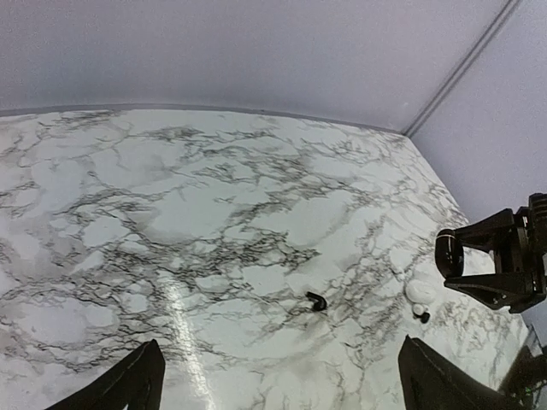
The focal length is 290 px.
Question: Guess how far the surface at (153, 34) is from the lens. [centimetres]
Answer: 37.5

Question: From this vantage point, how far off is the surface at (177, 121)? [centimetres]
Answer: 46.2

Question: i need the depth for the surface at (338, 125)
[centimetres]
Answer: 68.1

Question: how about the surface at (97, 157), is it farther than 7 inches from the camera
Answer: yes

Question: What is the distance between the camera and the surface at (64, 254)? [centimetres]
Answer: 26.2

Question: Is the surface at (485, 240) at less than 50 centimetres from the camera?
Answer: yes

